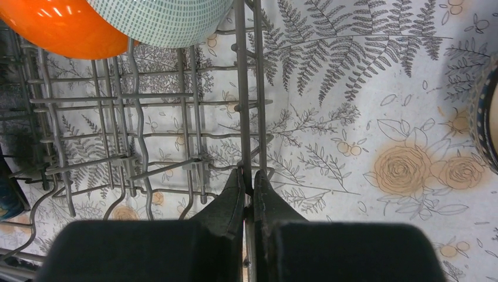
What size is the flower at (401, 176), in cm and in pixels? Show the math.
Physical size ≈ 3.9 cm
Opposite edges: (400, 194), (404, 147)
Apparent size = sqrt((404 - 400)^2 + (194 - 147)^2) = 47 px
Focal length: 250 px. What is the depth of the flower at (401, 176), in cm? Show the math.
Depth = focal length * physical size / apparent size = 250 * 3.9 / 47 = 20.7 cm
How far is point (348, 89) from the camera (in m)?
0.201
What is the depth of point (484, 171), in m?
0.187
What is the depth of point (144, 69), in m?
0.246
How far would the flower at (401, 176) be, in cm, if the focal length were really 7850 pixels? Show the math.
Depth = focal length * physical size / apparent size = 7850 * 3.9 / 47 = 651.4 cm
